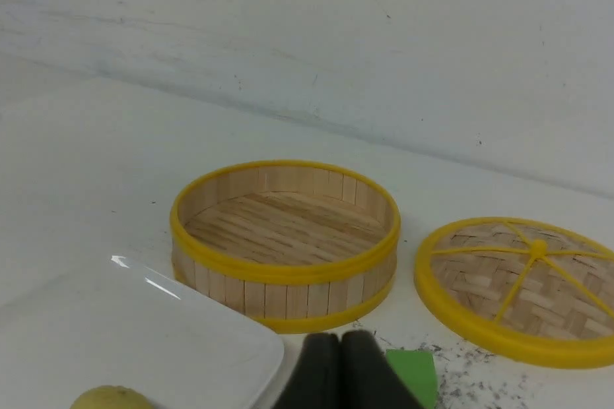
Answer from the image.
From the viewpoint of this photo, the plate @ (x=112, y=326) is 51 cm away.
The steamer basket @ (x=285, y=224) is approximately 20 cm in width.
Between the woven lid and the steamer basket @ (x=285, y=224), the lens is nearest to the woven lid.
